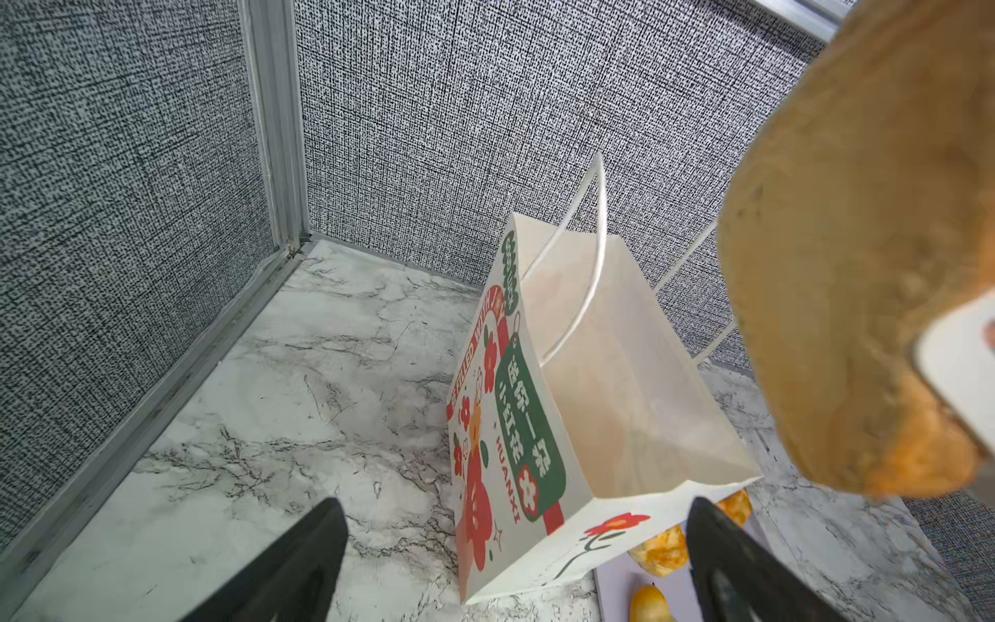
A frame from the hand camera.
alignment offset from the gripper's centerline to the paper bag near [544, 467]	right: 1.9 centimetres; down: 5.9 centimetres
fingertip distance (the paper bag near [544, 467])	9.0 centimetres
